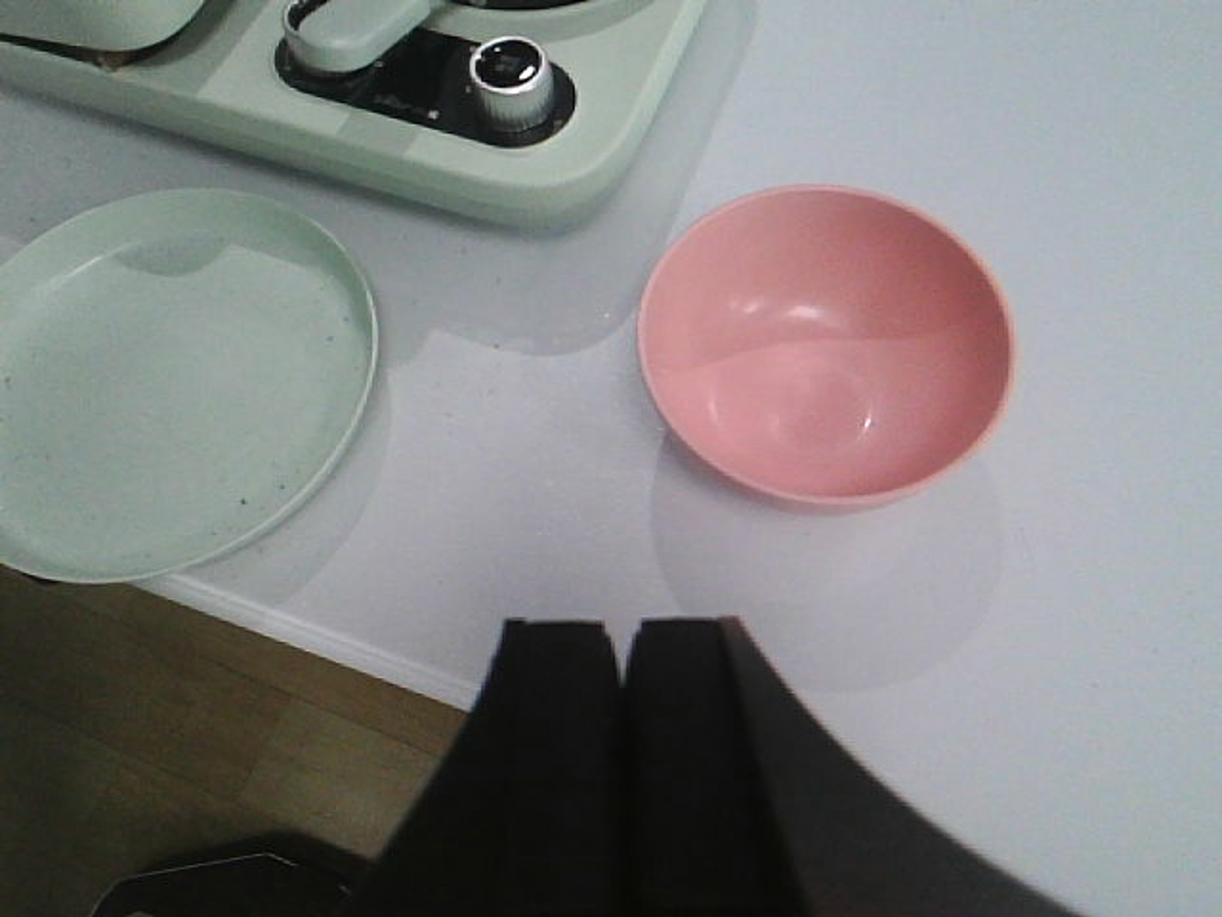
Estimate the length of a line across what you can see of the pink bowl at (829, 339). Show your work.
Real size ≈ 13.4 cm
Edge pixels: (641, 305), (1009, 384)
Apparent size = √((1009 − 641)² + (384 − 305)²) = 376 px
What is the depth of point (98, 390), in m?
0.406
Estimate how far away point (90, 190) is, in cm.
46.0
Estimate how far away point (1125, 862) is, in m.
0.319
